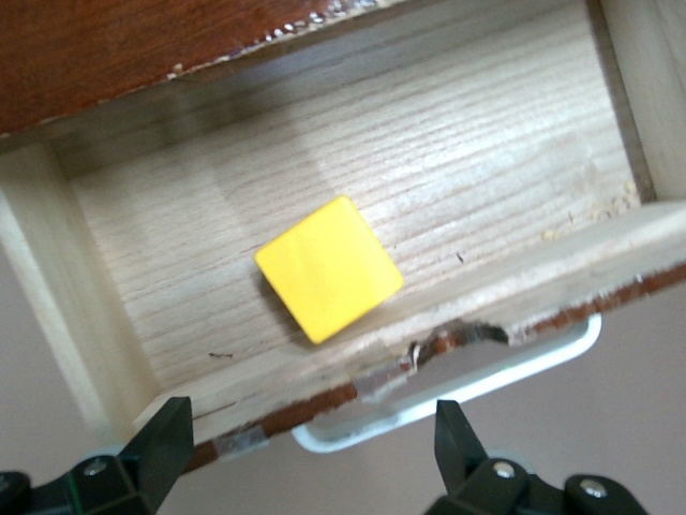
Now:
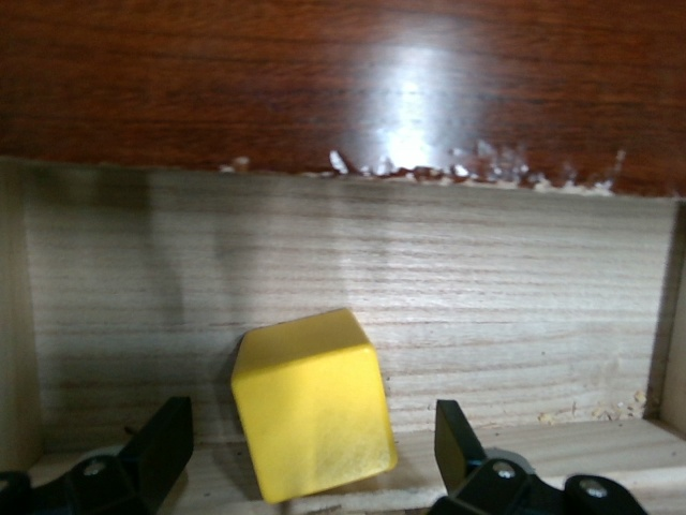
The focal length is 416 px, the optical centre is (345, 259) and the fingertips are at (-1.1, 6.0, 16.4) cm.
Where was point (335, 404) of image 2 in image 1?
[335, 248]
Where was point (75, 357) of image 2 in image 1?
[156, 311]
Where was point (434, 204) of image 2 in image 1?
[373, 93]
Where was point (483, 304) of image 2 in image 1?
[448, 157]
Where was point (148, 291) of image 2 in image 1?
[187, 243]
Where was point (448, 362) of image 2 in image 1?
[439, 216]
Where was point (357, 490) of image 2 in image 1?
[388, 323]
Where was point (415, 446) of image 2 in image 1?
[436, 289]
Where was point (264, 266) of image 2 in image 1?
[262, 193]
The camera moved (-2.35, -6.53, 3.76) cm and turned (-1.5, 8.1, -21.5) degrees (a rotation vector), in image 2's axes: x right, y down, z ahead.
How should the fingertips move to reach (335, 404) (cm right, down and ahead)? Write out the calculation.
In image 1: (335, 248)
Lens distortion: small
With the camera's turn undone = (335, 248) rotated by (1.5, -8.1, 21.5) degrees = (284, 223)
Parallax in y = 223 - 404 = -181 px
Pixels from centre = 223 - 259 = -36 px
Depth = (focal length × move down - pixels from centre × move ahead) / parallax = (416 × (-6.53) - (-36) × 3.76) / (-181) = (-2716.48 - (-135.36)) / (-181) = -2581.12 / (-181) = 14.3 cm
Right of the camera = (x - centre x) × depth / focal length = (335 - 345) × 14.3 / 416 = -0.3 cm
Down from the camera = (y - centre y) × depth / focal length = (404 - 259) × 14.3 / 416 = 5.0 cm
From the fingertips = (right, down, depth) - fingertips = (-0.3, 5.0, 14.3) - (-1.1, 6.0, 16.4) = (0.8, -1.0, -2.1) cm
Between the fingers? maybe
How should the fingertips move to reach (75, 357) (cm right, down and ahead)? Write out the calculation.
In image 1: (156, 311)
Lens distortion: small
With the camera's turn undone = (156, 311) rotated by (1.5, -8.1, 21.5) degrees = (77, 214)
Parallax in y = 214 - 357 = -143 px
Pixels from centre = 214 - 259 = -45 px
Depth = (focal length × move down - pixels from centre × move ahead) / parallax = (416 × (-6.53) - (-45) × 3.76) / (-143) = (-2716.48 - (-169.2)) / (-143) = -2547.28 / (-143) = 17.8 cm
Right of the camera ≈ -11.7 cm
Down from the camera ≈ 4.3 cm
From the fingertips = (right, down, depth) - fingertips = (-11.7, 4.3, 17.8) - (-1.1, 6.0, 16.4) = (-10.6, -1.7, 1.4) cm
Between the fingers? no
